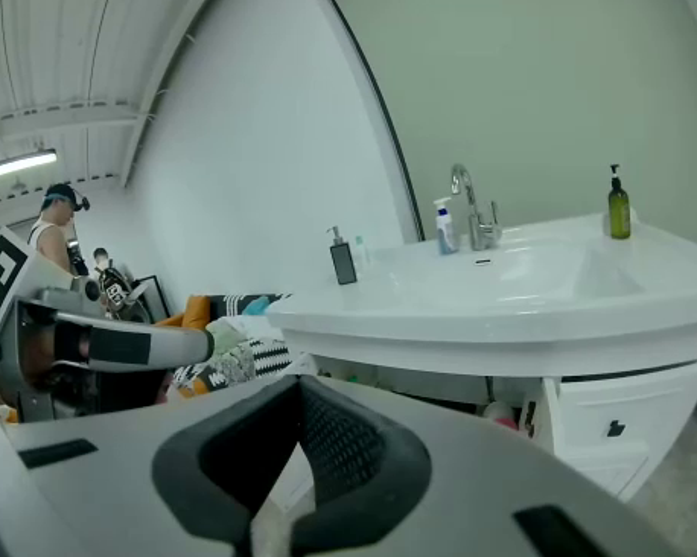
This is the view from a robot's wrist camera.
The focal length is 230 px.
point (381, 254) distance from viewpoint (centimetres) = 92.4
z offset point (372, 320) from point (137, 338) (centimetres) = 33.1
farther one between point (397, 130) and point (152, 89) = point (152, 89)
